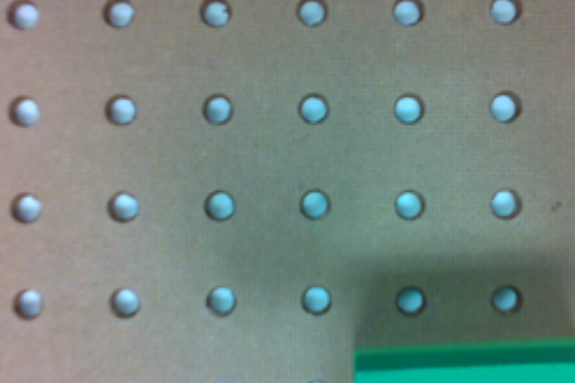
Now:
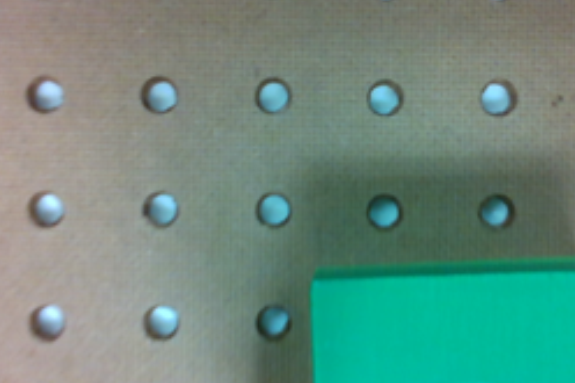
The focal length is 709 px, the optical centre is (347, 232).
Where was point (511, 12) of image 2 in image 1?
[515, 133]
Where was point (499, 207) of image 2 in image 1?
[509, 295]
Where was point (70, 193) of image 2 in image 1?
[145, 289]
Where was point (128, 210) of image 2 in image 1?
[194, 302]
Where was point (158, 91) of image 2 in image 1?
[218, 201]
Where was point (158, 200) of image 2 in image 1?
[218, 293]
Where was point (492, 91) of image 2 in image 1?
[501, 198]
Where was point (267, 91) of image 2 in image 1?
[309, 200]
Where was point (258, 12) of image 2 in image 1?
[302, 136]
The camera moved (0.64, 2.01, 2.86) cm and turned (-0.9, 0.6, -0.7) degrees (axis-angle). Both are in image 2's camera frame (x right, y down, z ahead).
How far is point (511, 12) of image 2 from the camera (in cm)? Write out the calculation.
In image 1: (515, 133)
Lens distortion: small
Without the rotation = (515, 133) rotated by (0.9, -0.6, 0.7) degrees = (509, 124)
Shift in y = 124 - 12 = 112 px
Pixels from centre = 124 - 232 = -108 px
Depth = (focal length · move down - pixels from centre · move ahead) / shift = (709 · 2.01 - (-108) · 2.86) / 112 = (1425.09 - (-308.88)) / 112 = 1733.97 / 112 = 15.5 cm
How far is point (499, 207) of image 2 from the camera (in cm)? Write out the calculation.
In image 1: (509, 295)
Lens distortion: small
Without the rotation = (509, 295) rotated by (0.9, -0.6, 0.7) degrees = (500, 286)
Shift in y = 286 - 207 = 79 px
Pixels from centre = 286 - 232 = 54 px
Depth = (focal length · move down - pixels from centre · move ahead) / shift = (709 · 2.01 - 54 · 2.86) / 79 = (1425.09 - 154.44) / 79 = 1270.65 / 79 = 16.1 cm
